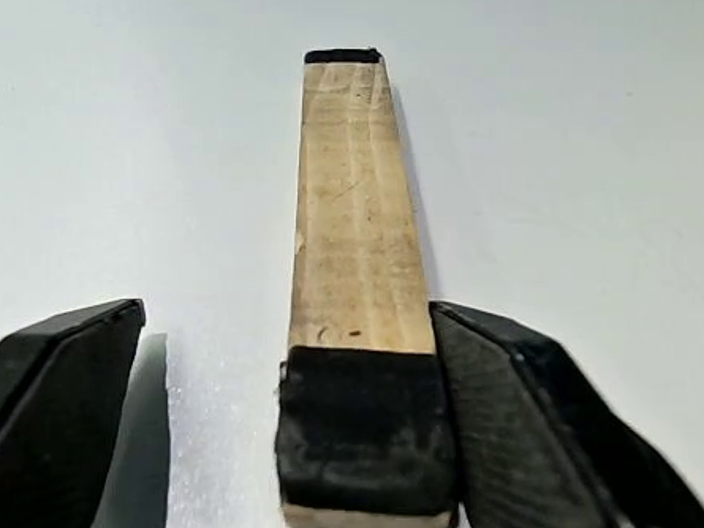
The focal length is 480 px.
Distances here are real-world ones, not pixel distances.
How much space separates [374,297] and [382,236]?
0.059 ft

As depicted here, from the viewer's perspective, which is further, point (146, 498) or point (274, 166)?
point (274, 166)

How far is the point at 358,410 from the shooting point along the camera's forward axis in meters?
0.077

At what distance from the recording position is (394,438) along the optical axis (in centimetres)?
7.5

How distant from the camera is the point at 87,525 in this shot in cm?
6.5

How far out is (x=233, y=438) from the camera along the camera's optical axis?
90 mm

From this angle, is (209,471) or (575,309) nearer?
(209,471)

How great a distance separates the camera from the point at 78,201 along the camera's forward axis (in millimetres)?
132

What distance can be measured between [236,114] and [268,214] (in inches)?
1.97

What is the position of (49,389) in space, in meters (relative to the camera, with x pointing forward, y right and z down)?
(0.061, -0.042, 0.017)

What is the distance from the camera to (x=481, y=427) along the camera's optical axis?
0.073 m

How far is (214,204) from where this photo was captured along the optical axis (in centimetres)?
13.5

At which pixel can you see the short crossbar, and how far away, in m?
(345, 226), 0.107 m

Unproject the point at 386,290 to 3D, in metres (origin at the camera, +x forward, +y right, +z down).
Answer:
(0.096, 0.007, 0.005)

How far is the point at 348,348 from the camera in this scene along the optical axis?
8.5 centimetres

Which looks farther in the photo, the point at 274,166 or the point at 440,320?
the point at 274,166

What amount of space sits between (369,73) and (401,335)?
9.5 centimetres

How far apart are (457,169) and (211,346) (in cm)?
9.2
